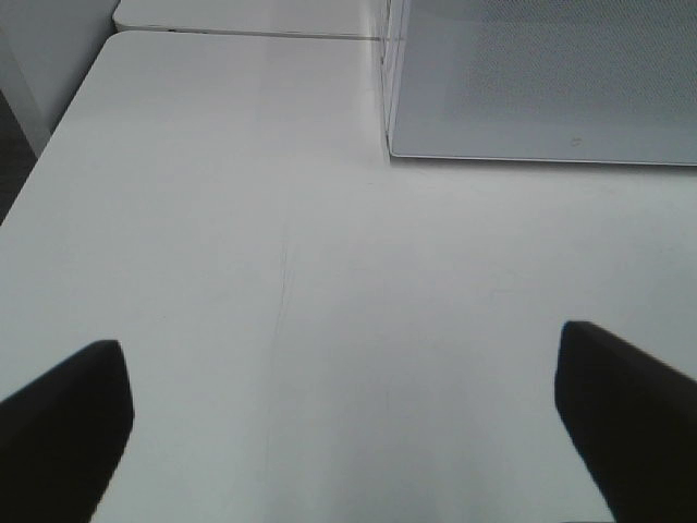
forward gap from the jaw tips along the tool axis to the microwave at (545, 76): 38.0 cm.
left or right from the fingertips to the microwave at (545, 76): Right.
vertical end effector jog to the microwave at (545, 76) in wrist frame: Up: 3.7 cm.
